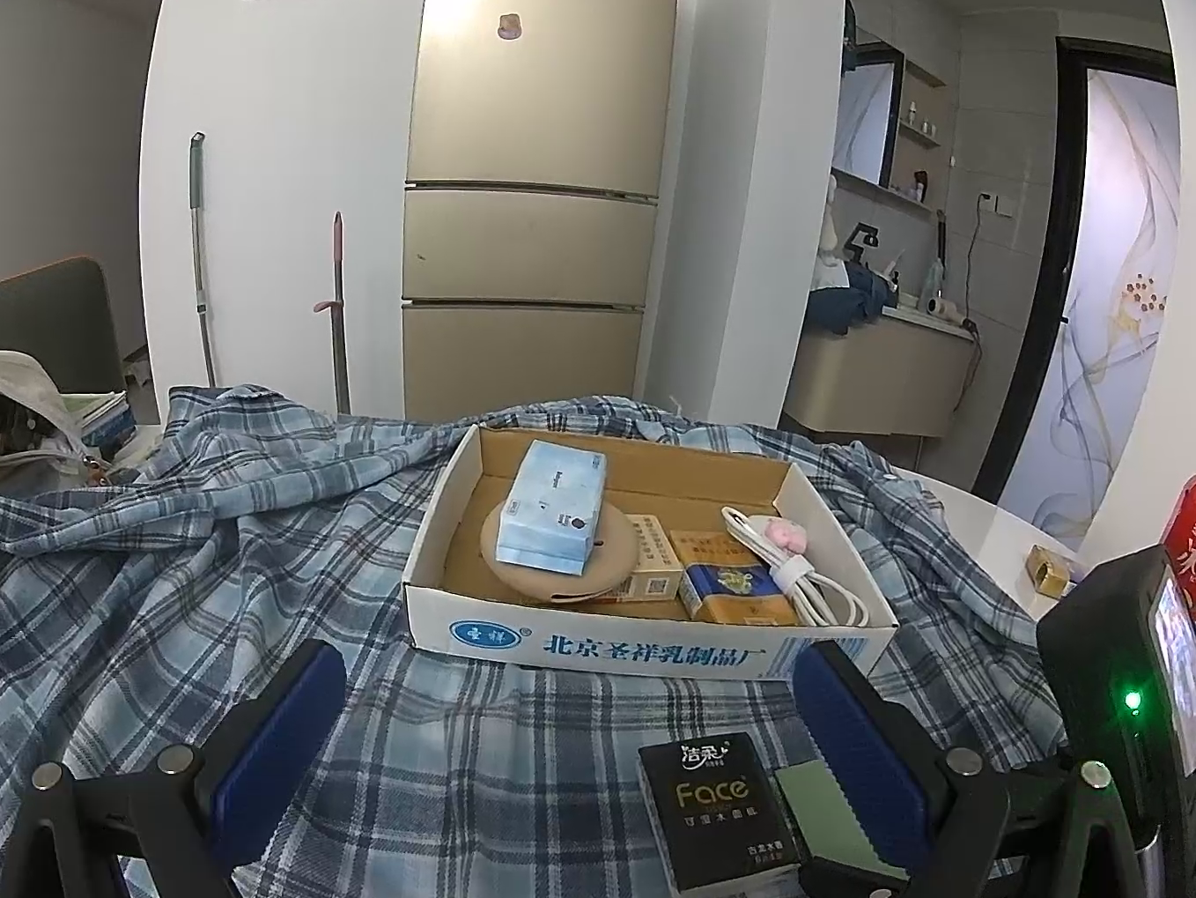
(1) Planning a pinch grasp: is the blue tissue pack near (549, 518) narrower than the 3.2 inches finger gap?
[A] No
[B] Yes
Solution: B
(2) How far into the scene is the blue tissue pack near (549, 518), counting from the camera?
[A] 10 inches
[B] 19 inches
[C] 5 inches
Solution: A
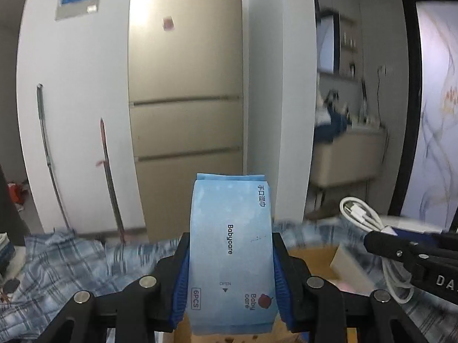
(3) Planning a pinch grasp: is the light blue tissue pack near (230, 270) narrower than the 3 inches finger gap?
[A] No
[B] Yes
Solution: B
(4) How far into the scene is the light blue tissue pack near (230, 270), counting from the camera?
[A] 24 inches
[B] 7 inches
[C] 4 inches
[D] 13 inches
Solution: C
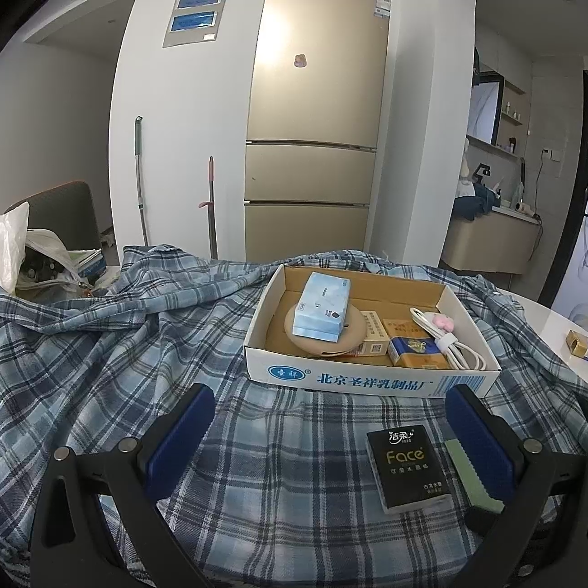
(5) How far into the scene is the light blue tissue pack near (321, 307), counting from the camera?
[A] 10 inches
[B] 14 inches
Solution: A
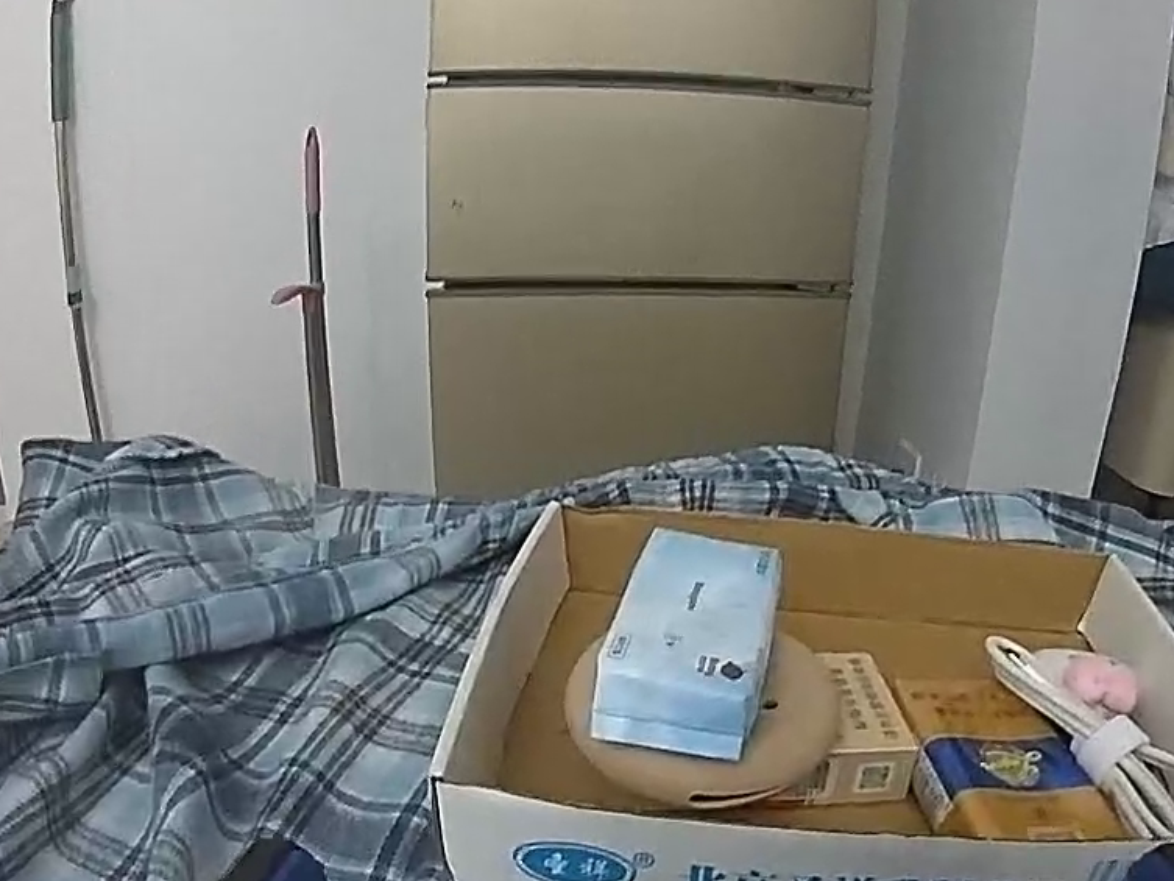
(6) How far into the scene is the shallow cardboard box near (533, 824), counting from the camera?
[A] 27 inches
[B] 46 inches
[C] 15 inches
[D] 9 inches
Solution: D
